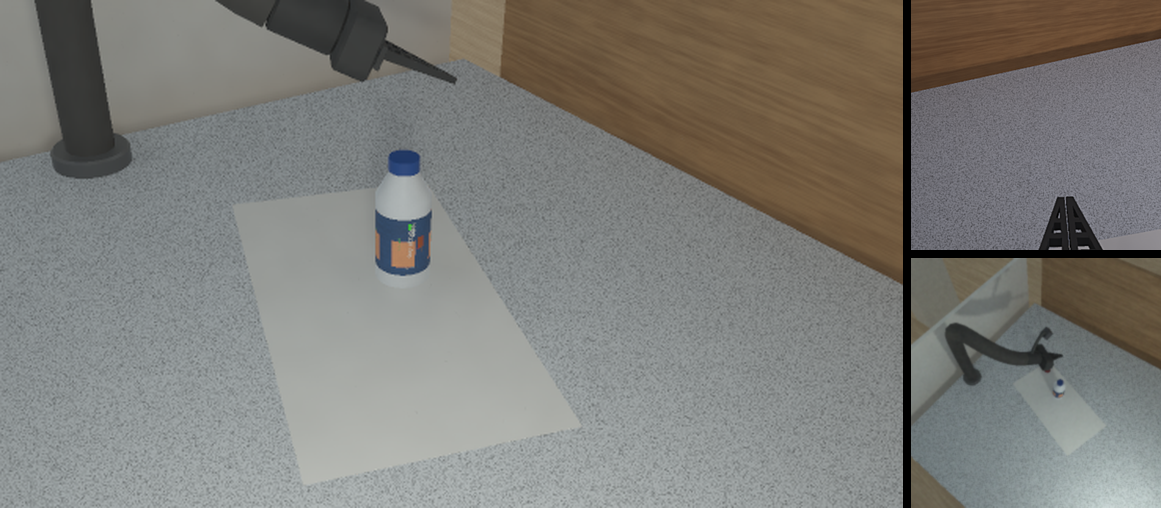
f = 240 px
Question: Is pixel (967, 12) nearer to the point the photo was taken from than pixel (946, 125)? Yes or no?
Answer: no

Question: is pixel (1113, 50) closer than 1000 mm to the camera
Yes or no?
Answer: yes

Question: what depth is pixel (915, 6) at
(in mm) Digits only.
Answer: 421

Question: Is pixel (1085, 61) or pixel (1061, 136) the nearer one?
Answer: pixel (1061, 136)

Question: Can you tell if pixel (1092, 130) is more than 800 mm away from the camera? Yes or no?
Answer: no

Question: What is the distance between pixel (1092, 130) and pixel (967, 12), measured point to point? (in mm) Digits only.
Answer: 309

